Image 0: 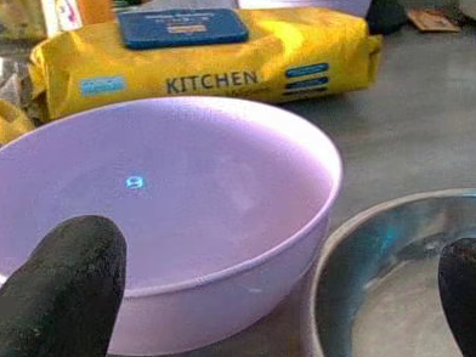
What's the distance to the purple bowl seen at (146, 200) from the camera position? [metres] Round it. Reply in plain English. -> 0.23 m, roughly.
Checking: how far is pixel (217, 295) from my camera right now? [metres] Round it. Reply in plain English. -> Maybe 0.14 m.
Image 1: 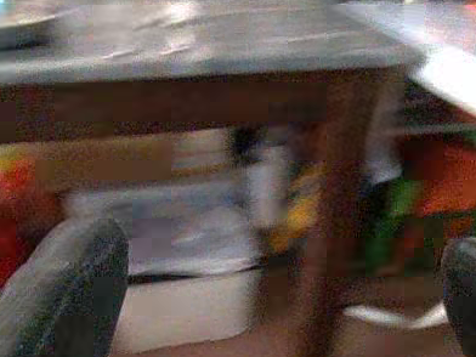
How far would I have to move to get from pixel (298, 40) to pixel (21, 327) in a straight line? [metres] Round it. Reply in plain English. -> Approximately 0.58 m.
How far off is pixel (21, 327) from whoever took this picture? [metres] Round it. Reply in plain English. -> Roughly 0.06 m.
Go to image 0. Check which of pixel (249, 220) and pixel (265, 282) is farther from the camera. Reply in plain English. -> Pixel (249, 220) lies farther out.
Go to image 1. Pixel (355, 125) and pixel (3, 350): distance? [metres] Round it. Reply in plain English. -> The distance is about 0.61 m.
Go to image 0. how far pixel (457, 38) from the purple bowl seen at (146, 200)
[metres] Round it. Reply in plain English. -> 0.44 m
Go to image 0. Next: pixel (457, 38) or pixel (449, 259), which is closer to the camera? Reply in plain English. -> The nearer one is pixel (449, 259).
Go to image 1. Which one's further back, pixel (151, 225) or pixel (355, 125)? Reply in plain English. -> Probably pixel (151, 225).
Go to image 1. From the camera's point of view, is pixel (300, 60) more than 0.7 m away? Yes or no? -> No.
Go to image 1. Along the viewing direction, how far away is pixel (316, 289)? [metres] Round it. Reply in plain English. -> Its depth is about 0.79 m.
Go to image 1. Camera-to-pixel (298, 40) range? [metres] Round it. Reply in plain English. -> About 0.61 m from the camera.
